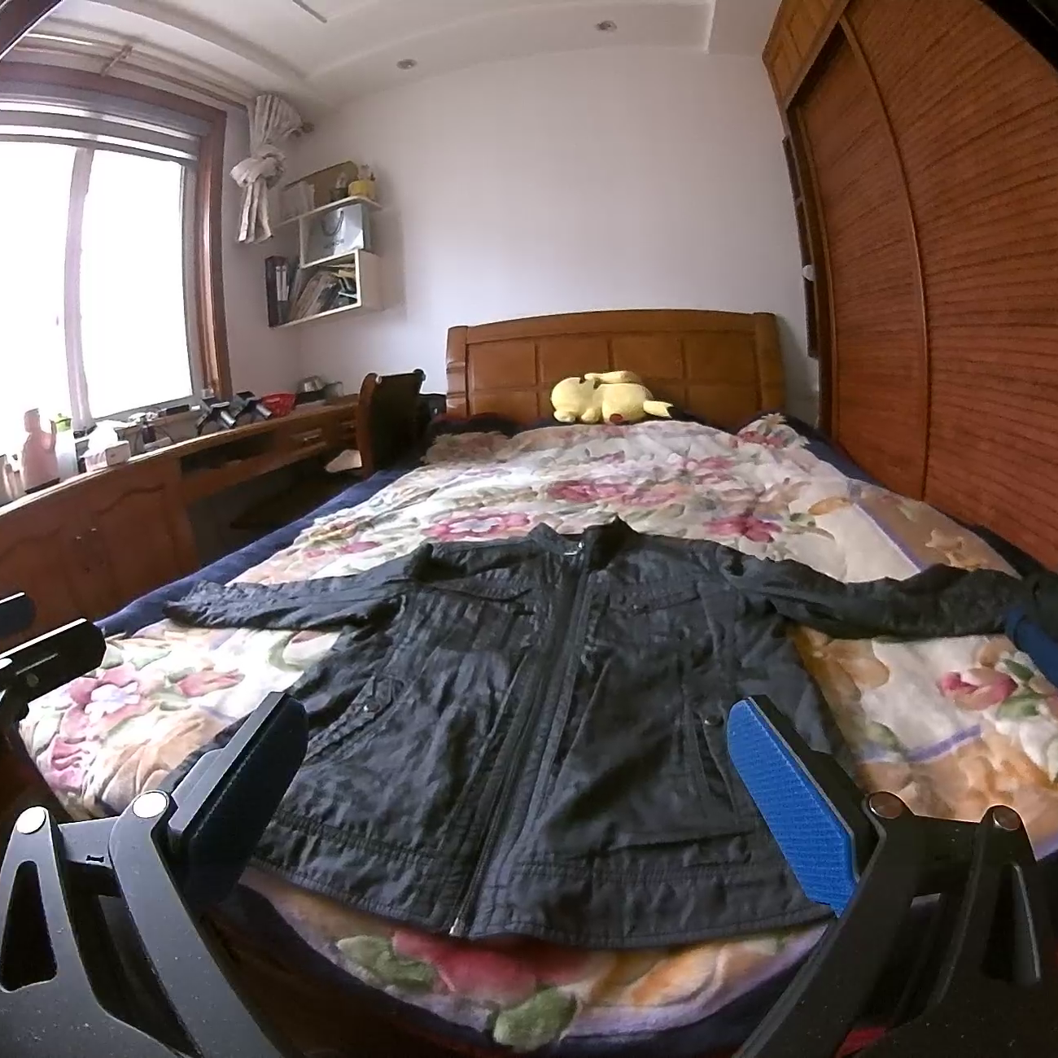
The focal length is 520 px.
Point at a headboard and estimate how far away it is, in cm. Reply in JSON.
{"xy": [718, 365], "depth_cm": 188.4}
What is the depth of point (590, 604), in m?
0.56
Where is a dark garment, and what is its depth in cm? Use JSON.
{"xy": [519, 762], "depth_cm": 32.5}
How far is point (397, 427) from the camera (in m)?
1.64
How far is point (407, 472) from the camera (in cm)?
150.0
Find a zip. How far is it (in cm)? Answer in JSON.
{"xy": [501, 806], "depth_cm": 28.8}
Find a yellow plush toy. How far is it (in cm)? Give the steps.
Location: (614, 395)
Endpoints: (551, 398), (651, 396)
Size in the image = √((651 - 551)² + (398 - 396)²) = 100 px
True size ≈ 37.2 cm
Depth = focal length · true size / size in the image = 520 · 37.2 / 100 = 193.4 cm
